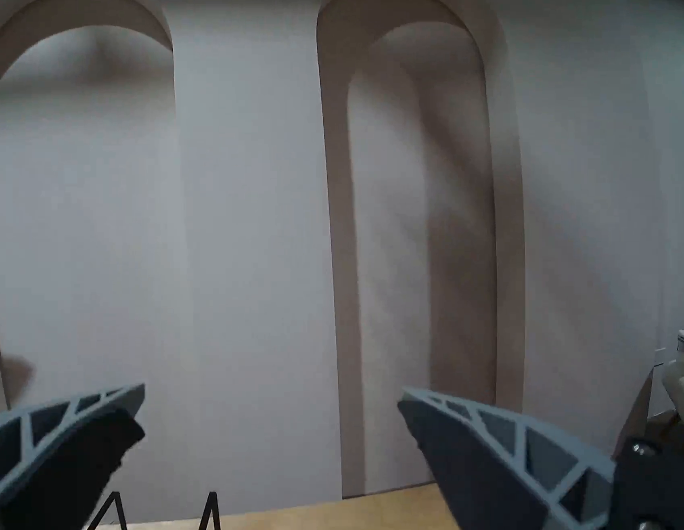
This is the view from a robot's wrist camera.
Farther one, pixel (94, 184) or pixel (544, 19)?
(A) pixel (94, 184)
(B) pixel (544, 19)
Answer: (B)
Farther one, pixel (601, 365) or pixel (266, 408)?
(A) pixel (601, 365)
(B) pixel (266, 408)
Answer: (A)
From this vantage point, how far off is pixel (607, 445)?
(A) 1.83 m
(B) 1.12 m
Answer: (A)
